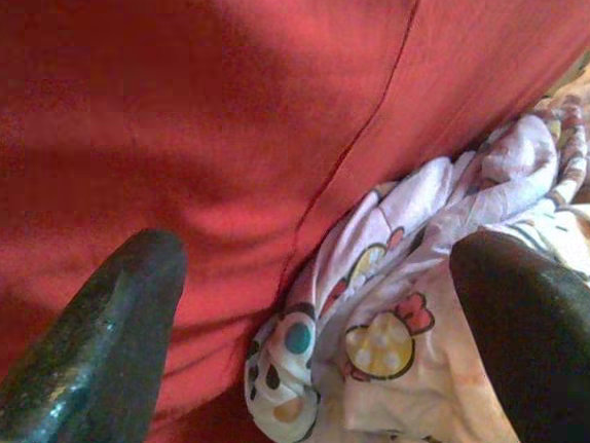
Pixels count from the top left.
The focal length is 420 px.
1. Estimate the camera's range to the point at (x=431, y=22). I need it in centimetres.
19.8 centimeters
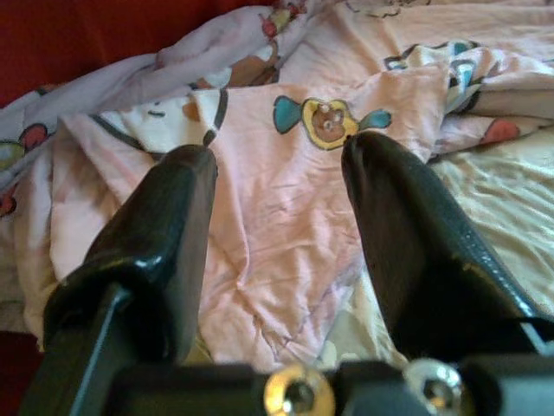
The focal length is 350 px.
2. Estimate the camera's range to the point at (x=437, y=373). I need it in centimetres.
5.1 centimeters
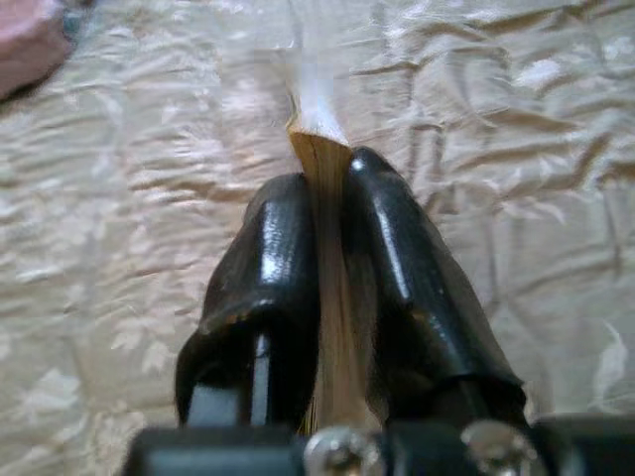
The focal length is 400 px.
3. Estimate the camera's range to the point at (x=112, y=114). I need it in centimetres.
57.3 centimeters
